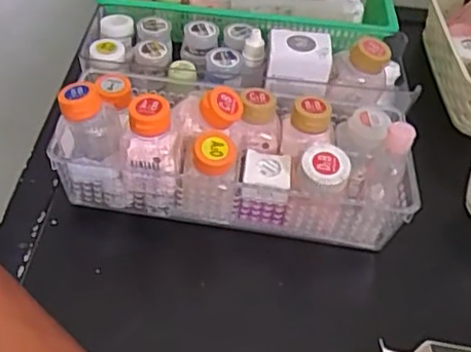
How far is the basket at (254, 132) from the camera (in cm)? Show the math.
Endpoints: (59, 105), (418, 185)
Actual size ≈ 31.7 cm
Size in pixels = √((418 − 59)² + (185 − 105)²) = 368 px
Focal length ≈ 640 px
Distance from the camera = focal length × actual size ÷ size in pixels = 640 × 31.7 ÷ 368 = 55.1 cm
